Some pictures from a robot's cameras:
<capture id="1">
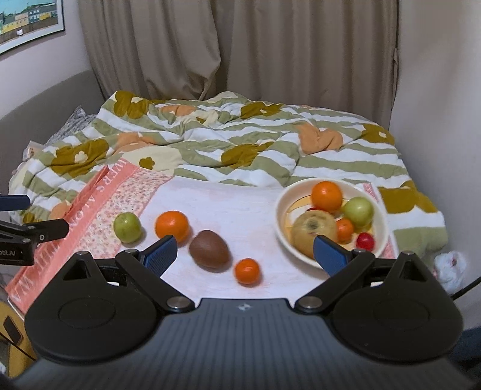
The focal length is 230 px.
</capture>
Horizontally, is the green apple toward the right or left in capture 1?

left

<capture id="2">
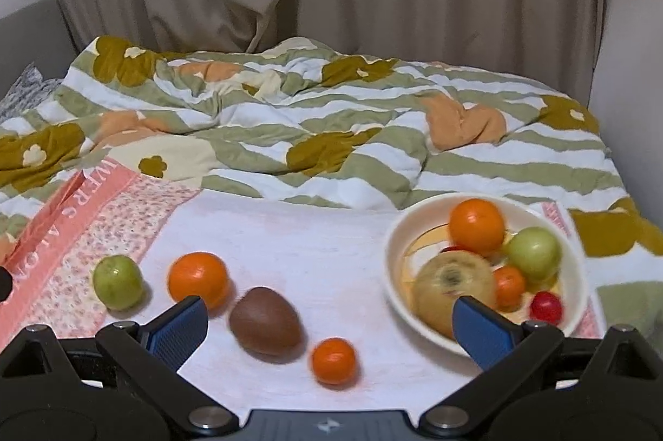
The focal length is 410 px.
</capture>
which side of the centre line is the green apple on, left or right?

left

